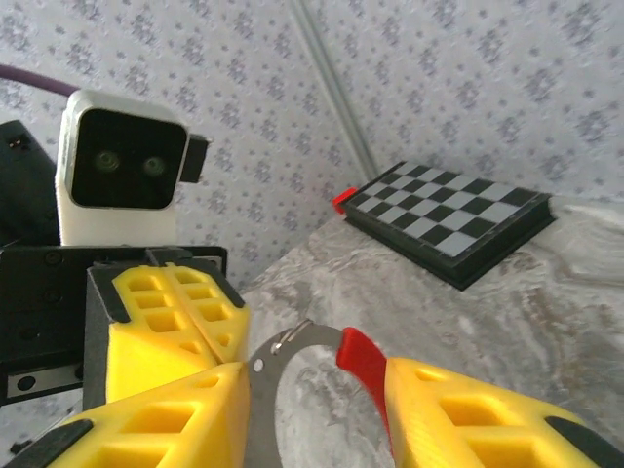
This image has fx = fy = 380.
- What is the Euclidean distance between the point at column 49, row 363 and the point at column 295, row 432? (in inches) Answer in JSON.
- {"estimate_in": 14}
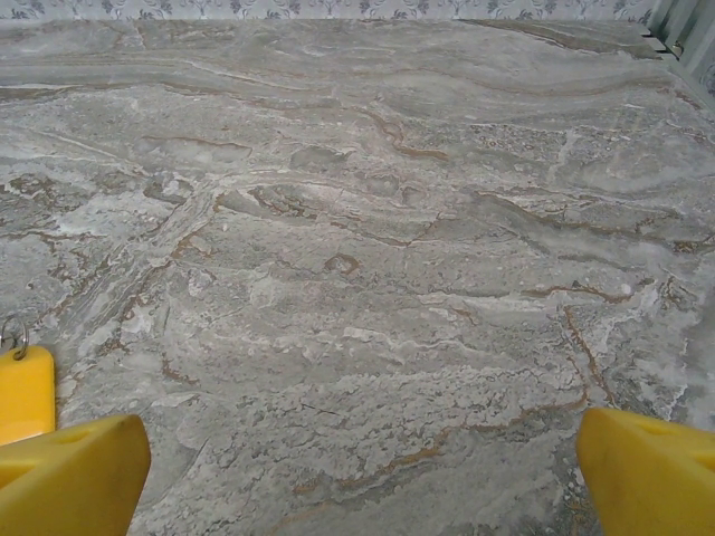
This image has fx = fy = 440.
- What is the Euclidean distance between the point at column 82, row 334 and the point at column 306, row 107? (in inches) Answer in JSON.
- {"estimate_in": 7}
